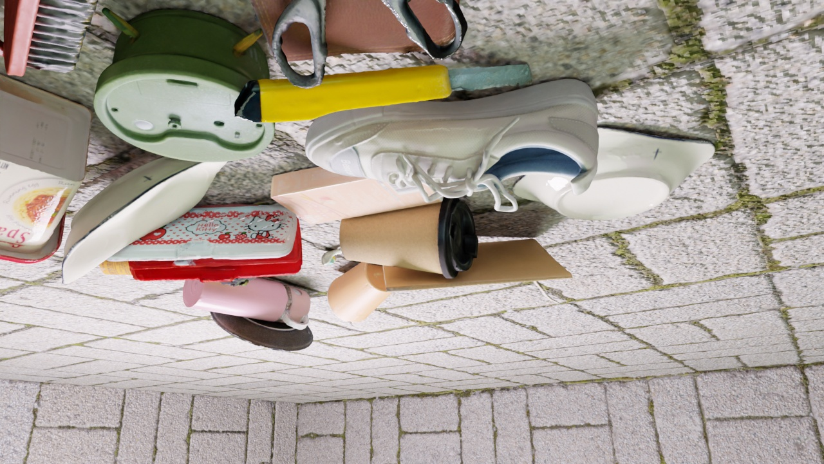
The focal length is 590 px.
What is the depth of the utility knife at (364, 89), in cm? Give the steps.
Edge pixels: (235, 104), (531, 78)
True size across the line of sight ≈ 20.5 cm
Size in pixels = sqrt((531 - 235)^2 + (104 - 78)^2) = 297 px
Depth = focal length * true size / size in pixels = 590 * 20.5 / 297 = 40.7 cm
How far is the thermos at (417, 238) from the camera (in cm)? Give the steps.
Edge pixels: (341, 253), (475, 226)
True size across the line of sight ≈ 15.2 cm
Size in pixels = sqrt((475 - 341)^2 + (253 - 226)^2) = 137 px
Depth = focal length * true size / size in pixels = 590 * 15.2 / 137 = 65.5 cm
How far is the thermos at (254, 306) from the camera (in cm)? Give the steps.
Edge pixels: (183, 285), (309, 310)
True size across the line of sight ≈ 20.1 cm
Size in pixels = sqrt((309 - 183)^2 + (310 - 285)^2) = 128 px
Depth = focal length * true size / size in pixels = 590 * 20.1 / 128 = 92.6 cm
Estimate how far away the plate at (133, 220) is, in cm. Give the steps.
Edge pixels: (63, 261), (225, 162)
True size across the line of sight ≈ 17.5 cm
Size in pixels = sqrt((225 - 63)^2 + (261 - 162)^2) = 190 px
Depth = focal length * true size / size in pixels = 590 * 17.5 / 190 = 54.3 cm
